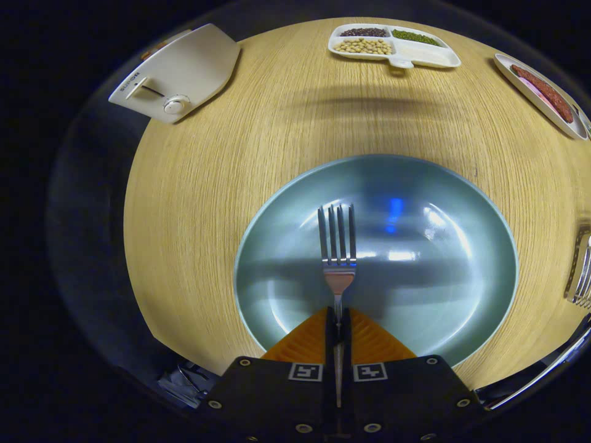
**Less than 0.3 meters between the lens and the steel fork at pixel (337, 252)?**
Yes

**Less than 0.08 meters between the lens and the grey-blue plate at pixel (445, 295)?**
No

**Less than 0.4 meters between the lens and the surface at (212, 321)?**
Yes

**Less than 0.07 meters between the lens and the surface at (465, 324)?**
No

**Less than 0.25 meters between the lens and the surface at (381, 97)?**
Yes

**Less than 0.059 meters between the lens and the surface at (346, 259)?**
No

